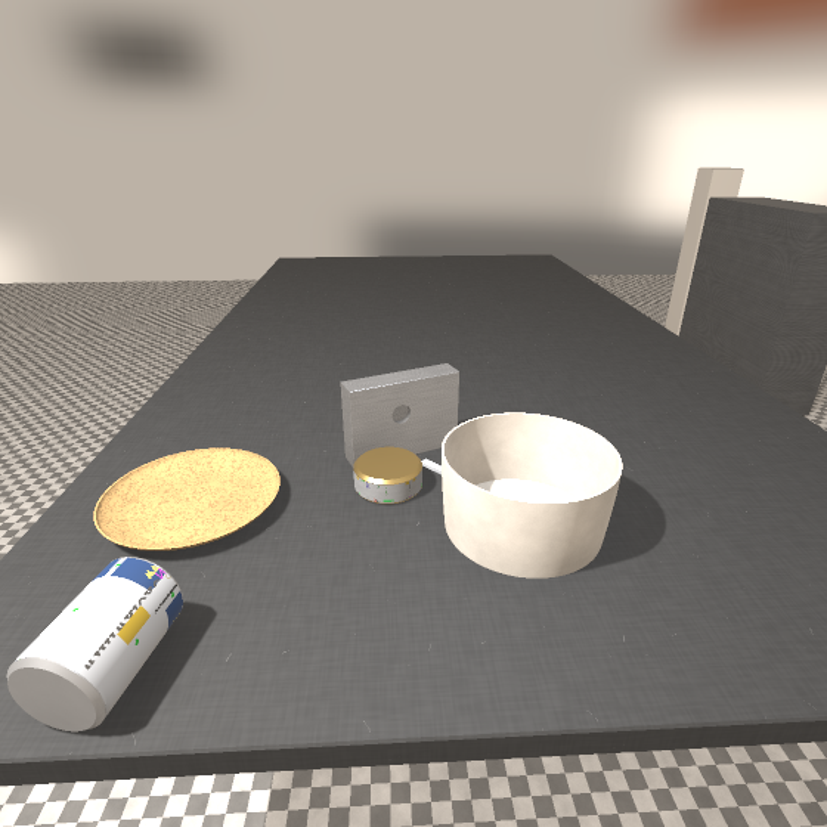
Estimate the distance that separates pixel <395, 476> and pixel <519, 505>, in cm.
19 cm
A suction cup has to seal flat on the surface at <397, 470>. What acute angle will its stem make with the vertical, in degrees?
1 degree
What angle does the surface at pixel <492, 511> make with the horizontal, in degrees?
88 degrees
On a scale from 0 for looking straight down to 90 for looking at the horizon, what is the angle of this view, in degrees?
64 degrees
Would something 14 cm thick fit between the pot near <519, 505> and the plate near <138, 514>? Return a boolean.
True
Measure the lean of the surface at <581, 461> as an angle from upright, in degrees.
3 degrees
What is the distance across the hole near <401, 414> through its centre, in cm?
3 cm
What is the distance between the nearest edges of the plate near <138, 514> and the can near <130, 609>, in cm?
6 cm
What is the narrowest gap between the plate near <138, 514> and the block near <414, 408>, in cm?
10 cm
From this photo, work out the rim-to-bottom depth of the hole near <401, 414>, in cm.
1 cm
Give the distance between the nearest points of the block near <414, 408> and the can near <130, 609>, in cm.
29 cm
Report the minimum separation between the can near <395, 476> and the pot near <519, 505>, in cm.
4 cm
